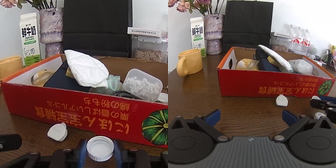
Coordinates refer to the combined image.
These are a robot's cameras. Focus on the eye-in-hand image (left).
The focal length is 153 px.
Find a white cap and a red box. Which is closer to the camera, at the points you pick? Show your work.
White cap: pixel (100, 148), depth: about 13.0 cm
Red box: pixel (100, 114), depth: about 20.3 cm
Compare the depths: 13.0 < 20.3
Closer to the camera: white cap
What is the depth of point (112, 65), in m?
0.396
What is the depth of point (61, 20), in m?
0.524
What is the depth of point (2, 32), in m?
0.739
